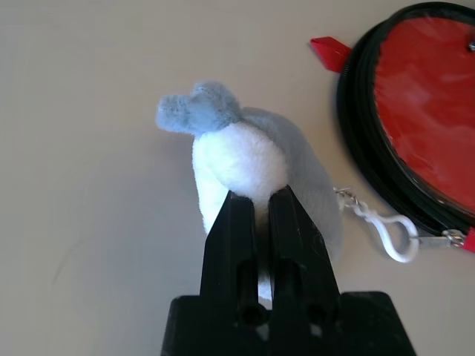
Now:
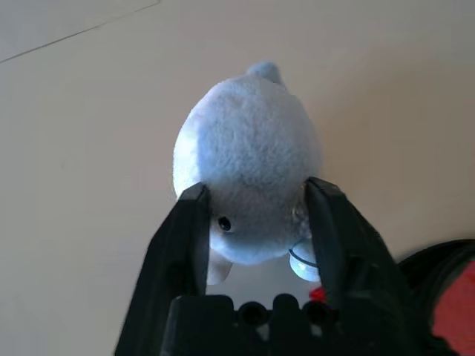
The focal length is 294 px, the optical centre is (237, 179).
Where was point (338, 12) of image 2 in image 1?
out of view
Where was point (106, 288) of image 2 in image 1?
[176, 26]
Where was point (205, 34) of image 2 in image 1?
out of view
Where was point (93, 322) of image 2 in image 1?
[172, 43]
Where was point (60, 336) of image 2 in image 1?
[150, 50]
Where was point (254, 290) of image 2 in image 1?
[279, 34]
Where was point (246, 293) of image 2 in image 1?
[274, 35]
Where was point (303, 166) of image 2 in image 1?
moved
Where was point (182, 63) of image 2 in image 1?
out of view
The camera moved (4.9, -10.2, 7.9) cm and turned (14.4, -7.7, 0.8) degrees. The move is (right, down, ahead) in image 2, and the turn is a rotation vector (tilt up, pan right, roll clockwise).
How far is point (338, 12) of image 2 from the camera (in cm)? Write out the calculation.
Match in image 1: out of view, so can't triangulate
Estimated depth ≈ 27.0 cm
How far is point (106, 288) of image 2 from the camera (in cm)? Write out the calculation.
Match in image 1: (176, 26)
Lens distortion: small
Corrected for the turn = (176, 26) rotated by (-14.4, 7.7, -0.8) degrees = (219, 113)
Shift in y = 113 - 288 = -175 px
Pixels from centre = 113 - 179 = -66 px
Depth = (focal length · move down - pixels from centre · move ahead) / shift = (294 · (-10.2) - (-66) · 7.9) / (-175) = (-2998.8 - (-521.4)) / (-175) = -2477.4 / (-175) = 14.2 cm
